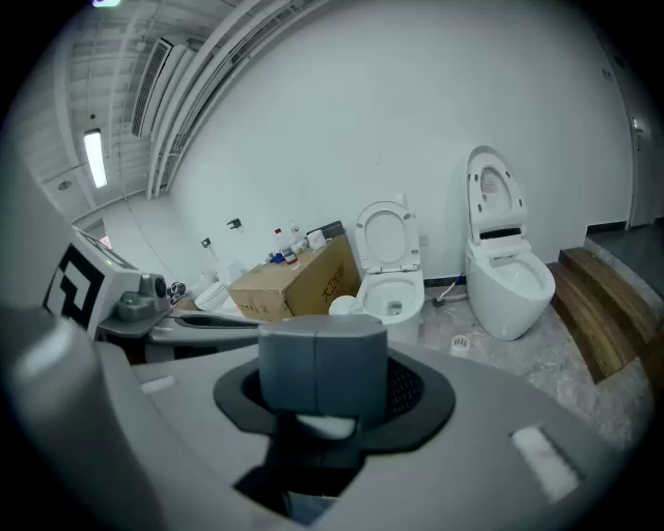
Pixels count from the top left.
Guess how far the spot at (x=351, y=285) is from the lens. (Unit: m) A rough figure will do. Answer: 1.2
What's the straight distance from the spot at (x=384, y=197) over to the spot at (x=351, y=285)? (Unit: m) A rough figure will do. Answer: 0.7
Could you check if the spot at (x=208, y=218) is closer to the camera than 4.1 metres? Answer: yes
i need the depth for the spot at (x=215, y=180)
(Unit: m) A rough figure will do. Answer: 1.5
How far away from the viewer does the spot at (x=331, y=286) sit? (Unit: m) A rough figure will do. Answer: 1.0
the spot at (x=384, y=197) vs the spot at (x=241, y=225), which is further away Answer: spot at (x=241, y=225)
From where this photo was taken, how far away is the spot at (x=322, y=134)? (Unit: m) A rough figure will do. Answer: 1.0
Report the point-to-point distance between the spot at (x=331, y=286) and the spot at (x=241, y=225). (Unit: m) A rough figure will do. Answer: 1.5
